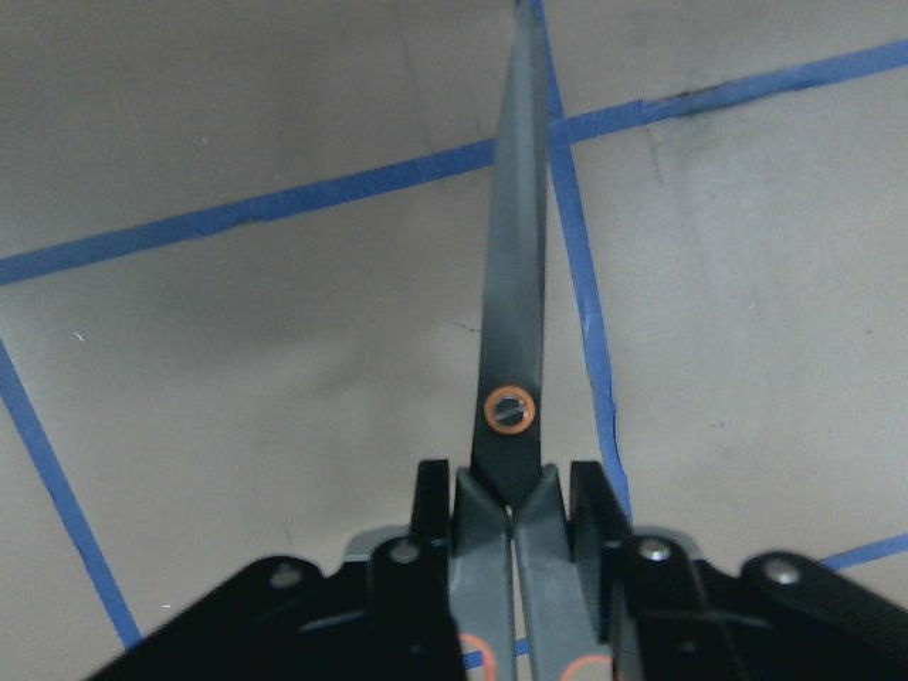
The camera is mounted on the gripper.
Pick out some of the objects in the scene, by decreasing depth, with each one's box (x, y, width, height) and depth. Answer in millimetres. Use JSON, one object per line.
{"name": "blue tape", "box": [821, 533, 87, 37], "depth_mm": 341}
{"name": "blue tape", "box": [550, 146, 81, 373], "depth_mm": 295}
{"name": "blue tape", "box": [0, 340, 142, 308], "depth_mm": 270}
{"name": "blue tape", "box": [552, 40, 356, 105], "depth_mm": 270}
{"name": "blue tape", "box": [0, 140, 494, 145], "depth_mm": 261}

